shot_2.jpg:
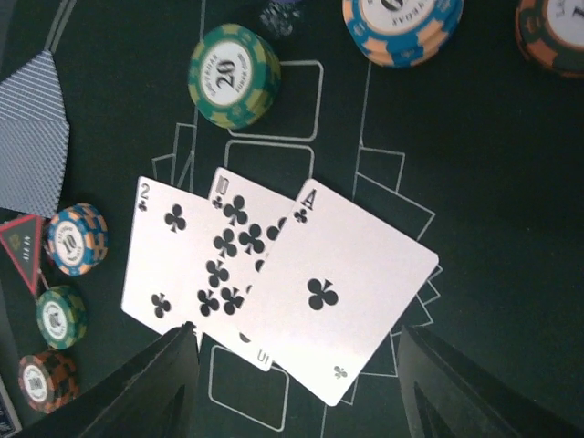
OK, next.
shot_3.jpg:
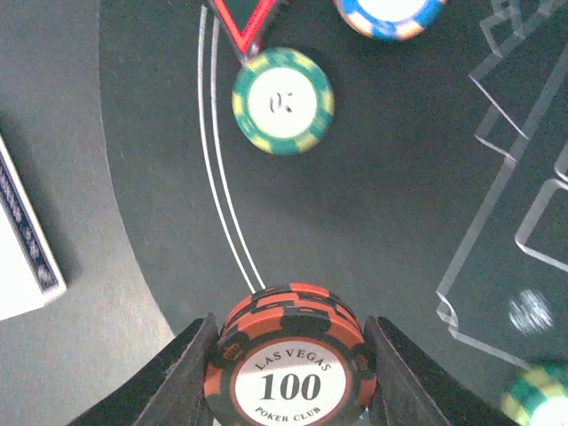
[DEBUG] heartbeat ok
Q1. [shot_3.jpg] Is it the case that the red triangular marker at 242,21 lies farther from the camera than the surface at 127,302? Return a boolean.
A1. False

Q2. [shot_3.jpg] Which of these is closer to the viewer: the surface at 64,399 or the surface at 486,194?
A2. The surface at 486,194 is closer.

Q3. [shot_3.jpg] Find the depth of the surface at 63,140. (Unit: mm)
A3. Close to 157 millimeters.

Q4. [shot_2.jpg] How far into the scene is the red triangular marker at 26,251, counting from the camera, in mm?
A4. The red triangular marker at 26,251 sits about 242 millimeters away.

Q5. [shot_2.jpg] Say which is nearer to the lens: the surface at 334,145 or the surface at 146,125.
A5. I'd say the surface at 334,145.

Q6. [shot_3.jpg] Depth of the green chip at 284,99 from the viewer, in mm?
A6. About 140 millimeters.

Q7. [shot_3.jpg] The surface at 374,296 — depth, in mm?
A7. It's 163 millimeters away.

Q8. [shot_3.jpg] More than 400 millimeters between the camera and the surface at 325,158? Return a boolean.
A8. False

